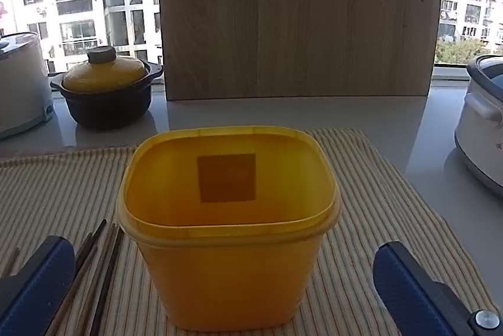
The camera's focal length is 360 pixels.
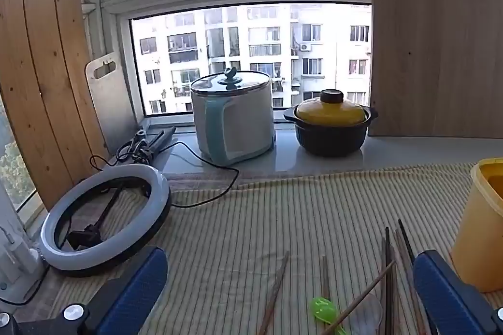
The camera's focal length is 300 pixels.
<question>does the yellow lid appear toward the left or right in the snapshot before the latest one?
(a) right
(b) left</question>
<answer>b</answer>
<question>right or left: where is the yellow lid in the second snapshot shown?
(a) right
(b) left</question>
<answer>a</answer>
